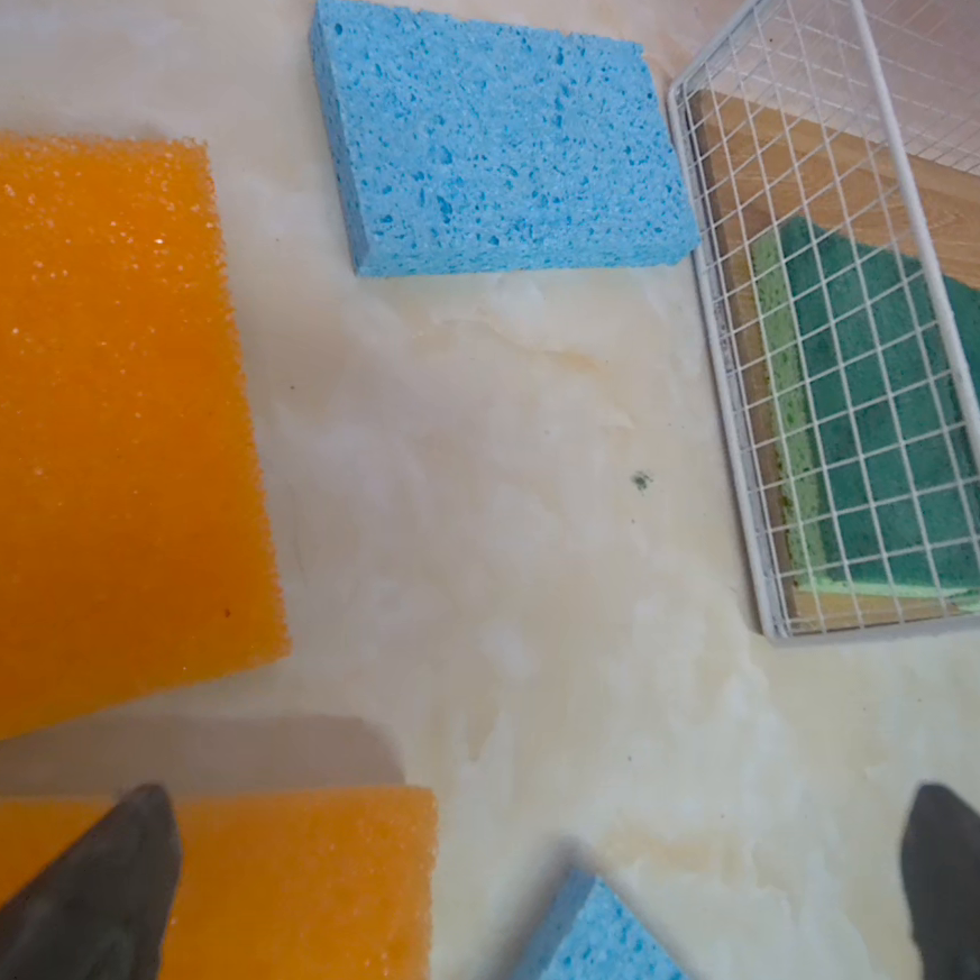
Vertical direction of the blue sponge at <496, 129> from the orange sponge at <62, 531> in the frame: up
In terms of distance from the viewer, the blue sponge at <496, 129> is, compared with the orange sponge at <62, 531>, farther.
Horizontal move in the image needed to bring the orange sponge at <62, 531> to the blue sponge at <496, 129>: right.
